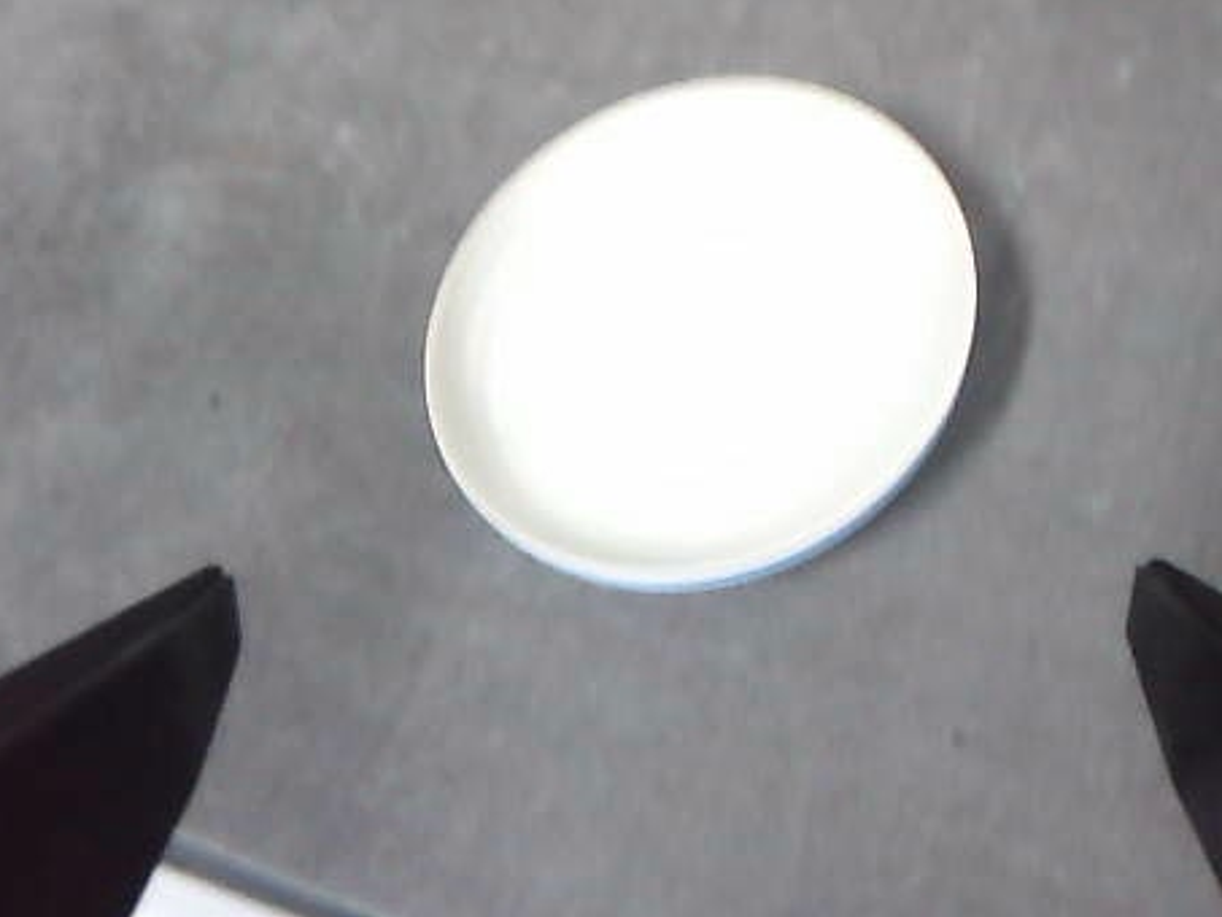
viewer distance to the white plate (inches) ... 18.1
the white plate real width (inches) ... 7.9
